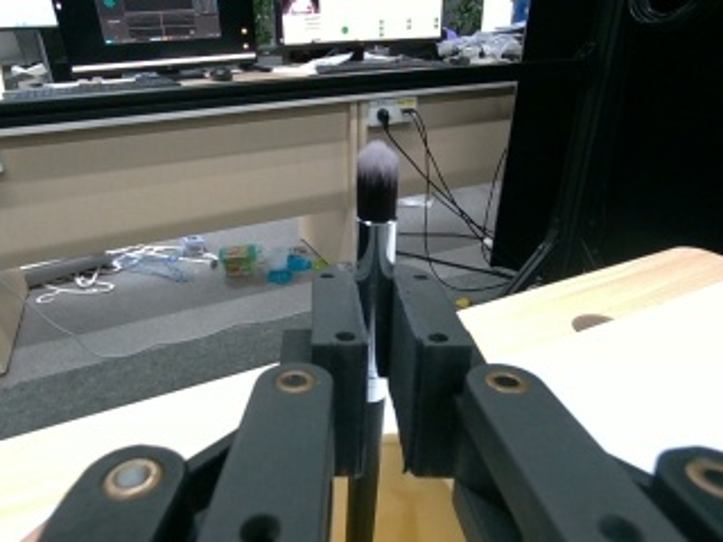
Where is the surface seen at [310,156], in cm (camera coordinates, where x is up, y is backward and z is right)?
(34.5, -147.8, -15.6)

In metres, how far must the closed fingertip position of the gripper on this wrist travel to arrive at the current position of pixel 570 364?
0.32

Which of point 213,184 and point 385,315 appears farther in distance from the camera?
point 213,184

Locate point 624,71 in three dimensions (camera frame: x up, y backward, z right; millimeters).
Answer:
(473, -1193, 619)

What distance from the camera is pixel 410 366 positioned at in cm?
8.3

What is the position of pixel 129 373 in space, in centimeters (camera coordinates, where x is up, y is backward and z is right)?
(-28.9, -133.4, -65.2)

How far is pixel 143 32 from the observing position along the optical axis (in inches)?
56.16

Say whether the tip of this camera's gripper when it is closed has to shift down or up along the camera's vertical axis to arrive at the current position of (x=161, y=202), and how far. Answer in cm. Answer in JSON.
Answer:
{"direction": "up", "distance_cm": 19.9}

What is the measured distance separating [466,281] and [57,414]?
130.6 centimetres

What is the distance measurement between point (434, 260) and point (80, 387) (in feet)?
4.06

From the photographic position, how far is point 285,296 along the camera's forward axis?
1.72m

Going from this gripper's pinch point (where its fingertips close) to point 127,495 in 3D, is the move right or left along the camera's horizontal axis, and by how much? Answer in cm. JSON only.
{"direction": "left", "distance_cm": 2.7}

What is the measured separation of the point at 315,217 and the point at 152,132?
2.524 feet

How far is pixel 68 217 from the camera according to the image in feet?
4.01

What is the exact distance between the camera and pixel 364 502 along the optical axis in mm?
113

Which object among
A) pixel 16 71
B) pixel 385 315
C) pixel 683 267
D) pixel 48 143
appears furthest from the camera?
pixel 16 71

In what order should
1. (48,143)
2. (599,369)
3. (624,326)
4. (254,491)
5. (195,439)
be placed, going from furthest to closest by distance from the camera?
(48,143) → (624,326) → (599,369) → (195,439) → (254,491)

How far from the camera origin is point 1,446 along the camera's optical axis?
1.069 ft

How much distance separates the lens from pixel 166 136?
125.5 centimetres

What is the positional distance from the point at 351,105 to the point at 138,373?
0.99 metres

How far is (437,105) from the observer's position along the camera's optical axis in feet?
5.12

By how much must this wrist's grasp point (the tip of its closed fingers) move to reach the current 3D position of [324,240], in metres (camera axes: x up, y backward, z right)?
(0.124, -1.748, -0.147)

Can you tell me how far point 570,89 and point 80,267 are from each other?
5.822 feet

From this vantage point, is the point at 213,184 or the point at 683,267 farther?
the point at 213,184

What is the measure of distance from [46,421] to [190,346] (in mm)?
420

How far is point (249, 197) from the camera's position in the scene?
4.752 feet

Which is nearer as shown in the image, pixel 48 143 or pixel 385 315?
pixel 385 315
